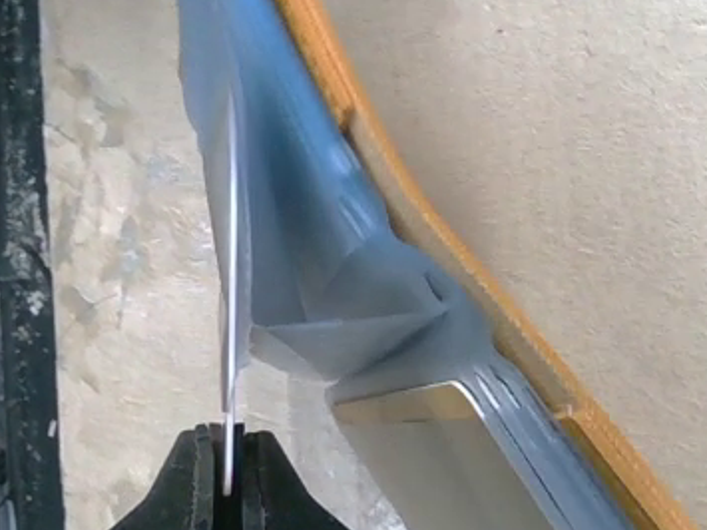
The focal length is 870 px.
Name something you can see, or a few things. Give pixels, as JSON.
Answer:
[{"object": "whitish card", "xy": [232, 327]}]

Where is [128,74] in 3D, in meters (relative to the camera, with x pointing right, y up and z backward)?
(-0.063, 0.053, -0.236)

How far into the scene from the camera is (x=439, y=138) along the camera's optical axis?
201 millimetres

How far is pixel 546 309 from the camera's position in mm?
192

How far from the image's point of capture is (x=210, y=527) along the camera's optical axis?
0.305 feet

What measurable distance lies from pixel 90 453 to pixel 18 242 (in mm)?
69

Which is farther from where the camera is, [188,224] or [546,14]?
[188,224]

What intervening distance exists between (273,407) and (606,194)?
93 mm

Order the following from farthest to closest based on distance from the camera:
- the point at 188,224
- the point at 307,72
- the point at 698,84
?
the point at 188,224
the point at 698,84
the point at 307,72

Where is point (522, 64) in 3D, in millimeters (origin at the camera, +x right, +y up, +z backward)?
(36, 44, -194)

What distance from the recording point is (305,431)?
21.3 centimetres

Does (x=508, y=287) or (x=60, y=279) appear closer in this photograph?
(x=508, y=287)

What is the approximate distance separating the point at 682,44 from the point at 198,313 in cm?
12.9

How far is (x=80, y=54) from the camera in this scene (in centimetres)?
24.3

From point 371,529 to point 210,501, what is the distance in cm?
11.3

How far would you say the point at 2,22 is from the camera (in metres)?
0.257

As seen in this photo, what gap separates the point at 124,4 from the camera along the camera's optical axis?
0.775 feet

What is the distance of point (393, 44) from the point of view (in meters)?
0.206
